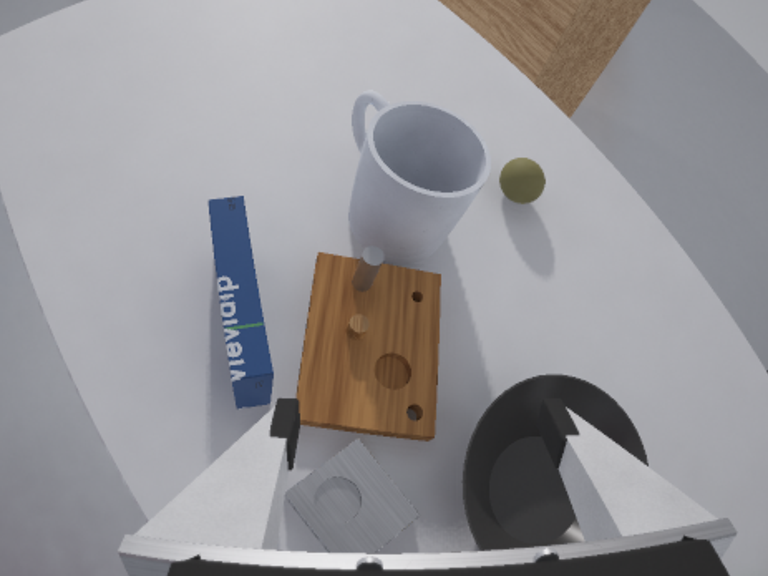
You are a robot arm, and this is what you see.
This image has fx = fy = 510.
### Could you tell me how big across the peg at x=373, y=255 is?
1.4 centimeters

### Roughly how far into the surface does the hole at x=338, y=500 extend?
0.3 centimeters

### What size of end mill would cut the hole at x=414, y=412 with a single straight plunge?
1.1 centimeters

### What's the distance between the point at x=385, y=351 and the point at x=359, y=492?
9.2 centimeters

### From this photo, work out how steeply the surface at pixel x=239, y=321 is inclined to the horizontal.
0°

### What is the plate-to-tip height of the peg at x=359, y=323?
1.3 centimeters

